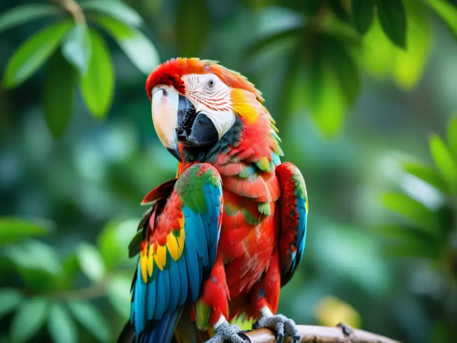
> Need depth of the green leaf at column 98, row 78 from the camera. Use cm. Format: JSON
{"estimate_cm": 97.5}
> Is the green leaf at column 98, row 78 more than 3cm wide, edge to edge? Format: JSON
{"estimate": true}
